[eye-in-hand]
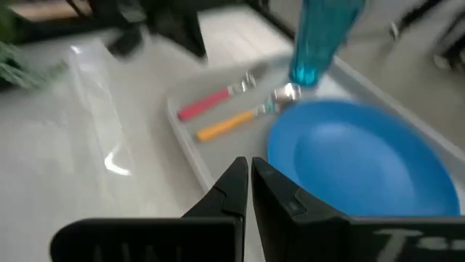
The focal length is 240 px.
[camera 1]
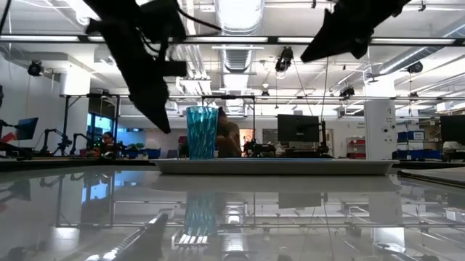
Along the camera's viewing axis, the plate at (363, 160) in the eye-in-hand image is 33.7cm out.
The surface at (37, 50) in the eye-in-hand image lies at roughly 45.2cm from the camera.
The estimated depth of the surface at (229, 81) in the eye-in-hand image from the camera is 42.7cm.
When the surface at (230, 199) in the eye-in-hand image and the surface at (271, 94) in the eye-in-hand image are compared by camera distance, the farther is the surface at (271, 94) in the eye-in-hand image.
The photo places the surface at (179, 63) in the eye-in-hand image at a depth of 45.5cm.
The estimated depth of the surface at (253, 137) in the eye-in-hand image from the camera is 35.3cm.
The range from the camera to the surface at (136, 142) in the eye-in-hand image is 33.4cm.
